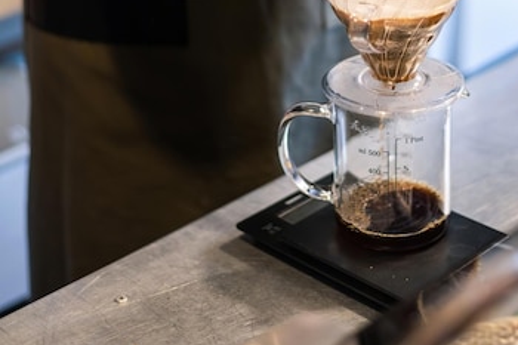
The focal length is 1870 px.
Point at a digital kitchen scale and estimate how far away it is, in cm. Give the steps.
Location: (355, 261)
Endpoints: (237, 225), (500, 240)
Apparent span = sqrt((500 - 237)^2 + (240 - 225)^2) = 263 px
Actual span: about 18.5 cm
Distance from the camera = focal length * actual span / apparent span = 1870 * 18.5 / 263 = 131.5 cm
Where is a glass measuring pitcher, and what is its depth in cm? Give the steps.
Location: (384, 151)
Endpoints: (360, 57), (394, 249)
Apparent span = sqrt((394 - 360)^2 + (249 - 57)^2) = 195 px
Actual span: about 13.9 cm
Distance from the camera = focal length * actual span / apparent span = 1870 * 13.9 / 195 = 133.3 cm
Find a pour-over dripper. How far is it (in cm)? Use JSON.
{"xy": [392, 8], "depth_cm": 126.7}
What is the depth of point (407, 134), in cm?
132.6
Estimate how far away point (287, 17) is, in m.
1.656
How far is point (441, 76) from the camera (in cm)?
134.2
